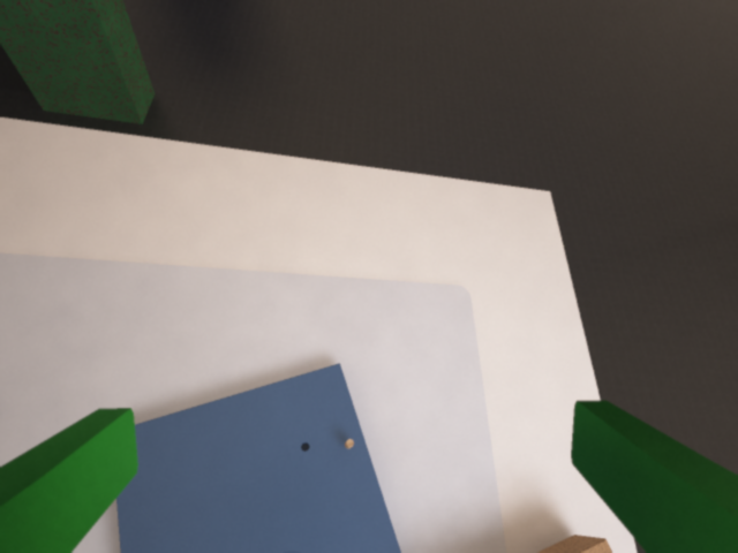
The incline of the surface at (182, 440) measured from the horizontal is 0 degrees.
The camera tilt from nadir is 30 degrees.
